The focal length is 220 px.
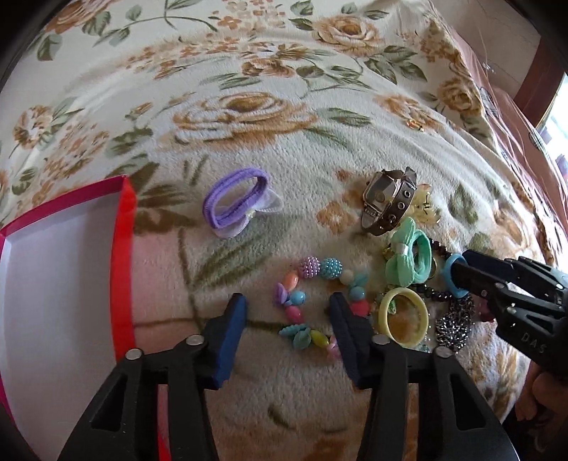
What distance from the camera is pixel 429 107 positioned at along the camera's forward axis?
345mm

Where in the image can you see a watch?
[384,199]

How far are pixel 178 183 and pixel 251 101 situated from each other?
13.3cm

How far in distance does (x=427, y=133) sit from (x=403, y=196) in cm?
22.1

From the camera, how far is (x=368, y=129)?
0.21 meters

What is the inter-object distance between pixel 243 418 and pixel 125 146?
0.26 meters

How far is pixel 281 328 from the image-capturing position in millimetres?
116

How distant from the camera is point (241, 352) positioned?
0.351 ft

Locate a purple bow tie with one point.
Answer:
(234, 202)

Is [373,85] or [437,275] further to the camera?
[373,85]

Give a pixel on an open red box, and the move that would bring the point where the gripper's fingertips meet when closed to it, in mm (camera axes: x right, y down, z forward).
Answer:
(122, 248), offset (-102, -31, -23)

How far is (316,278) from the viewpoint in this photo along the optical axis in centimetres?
13.2

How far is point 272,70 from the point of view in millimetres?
262

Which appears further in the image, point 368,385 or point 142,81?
point 142,81

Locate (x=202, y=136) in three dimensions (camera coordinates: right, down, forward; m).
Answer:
(-0.079, -0.099, 0.175)

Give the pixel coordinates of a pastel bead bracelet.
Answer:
[301,301]

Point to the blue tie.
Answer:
(449, 280)

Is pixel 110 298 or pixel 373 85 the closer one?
pixel 110 298

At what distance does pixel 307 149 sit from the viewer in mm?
180

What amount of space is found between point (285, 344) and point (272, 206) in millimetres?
87

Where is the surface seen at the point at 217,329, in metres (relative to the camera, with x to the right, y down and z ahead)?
(-0.030, 0.037, 0.084)

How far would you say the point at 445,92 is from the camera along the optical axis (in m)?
0.34

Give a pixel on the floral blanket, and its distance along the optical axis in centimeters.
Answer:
(248,117), 19.2 centimeters
